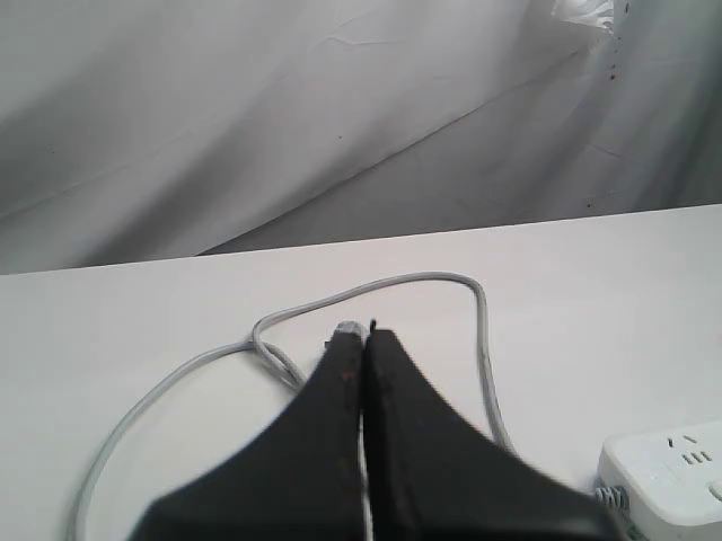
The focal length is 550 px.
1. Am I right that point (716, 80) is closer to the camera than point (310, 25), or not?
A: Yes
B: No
B
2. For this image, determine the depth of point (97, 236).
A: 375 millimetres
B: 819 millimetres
B
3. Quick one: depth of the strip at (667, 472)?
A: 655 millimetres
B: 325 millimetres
B
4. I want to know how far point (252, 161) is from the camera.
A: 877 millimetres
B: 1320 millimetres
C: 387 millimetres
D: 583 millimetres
A
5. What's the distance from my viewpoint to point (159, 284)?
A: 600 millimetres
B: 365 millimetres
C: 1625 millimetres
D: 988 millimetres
A
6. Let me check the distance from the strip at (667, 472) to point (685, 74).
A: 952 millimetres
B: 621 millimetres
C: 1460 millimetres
A
